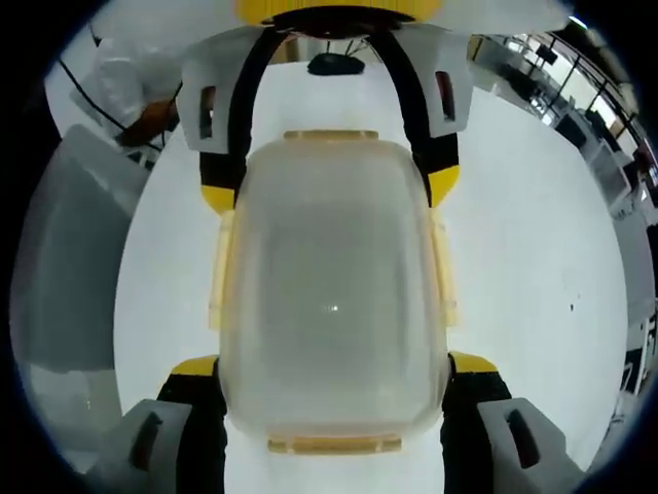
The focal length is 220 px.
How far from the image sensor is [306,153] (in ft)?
0.434

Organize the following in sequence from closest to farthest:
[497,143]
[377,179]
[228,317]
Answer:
[228,317] < [377,179] < [497,143]

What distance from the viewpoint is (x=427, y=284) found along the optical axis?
0.376 feet

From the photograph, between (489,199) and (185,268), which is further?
(489,199)

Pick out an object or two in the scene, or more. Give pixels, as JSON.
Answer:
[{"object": "side latches", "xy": [219, 273]}]

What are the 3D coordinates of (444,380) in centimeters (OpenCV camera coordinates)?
(5.9, 6.7, 8.9)

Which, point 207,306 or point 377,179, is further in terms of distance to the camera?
point 207,306

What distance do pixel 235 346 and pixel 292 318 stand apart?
3.6 centimetres

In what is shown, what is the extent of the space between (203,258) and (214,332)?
2.67 inches

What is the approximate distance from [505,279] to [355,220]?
0.581 feet

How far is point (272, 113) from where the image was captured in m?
0.242

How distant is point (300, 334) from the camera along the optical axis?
10.7 cm

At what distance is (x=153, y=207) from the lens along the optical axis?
0.642 ft

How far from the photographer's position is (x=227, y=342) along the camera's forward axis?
10.2 centimetres

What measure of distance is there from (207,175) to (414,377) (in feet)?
0.504

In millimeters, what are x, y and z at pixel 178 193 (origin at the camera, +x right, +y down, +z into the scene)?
(-179, -69, 201)

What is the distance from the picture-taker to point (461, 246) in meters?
0.182

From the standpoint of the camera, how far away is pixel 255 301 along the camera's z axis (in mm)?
112
